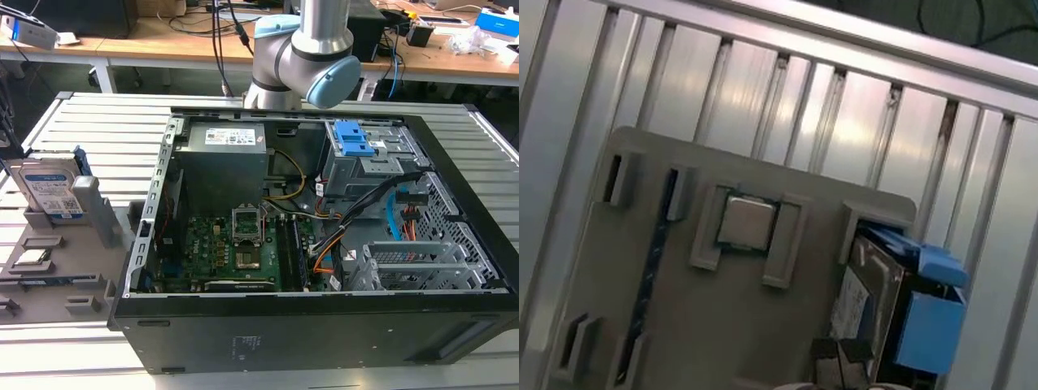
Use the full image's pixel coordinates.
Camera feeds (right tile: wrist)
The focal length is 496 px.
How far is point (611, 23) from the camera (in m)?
0.338
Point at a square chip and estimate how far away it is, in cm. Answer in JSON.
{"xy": [745, 219], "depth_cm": 31.5}
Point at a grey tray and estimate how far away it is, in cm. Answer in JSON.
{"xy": [738, 325], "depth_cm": 32.1}
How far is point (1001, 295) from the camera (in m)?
0.336
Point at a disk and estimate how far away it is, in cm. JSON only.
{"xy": [864, 293], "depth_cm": 22.8}
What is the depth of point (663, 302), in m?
0.321
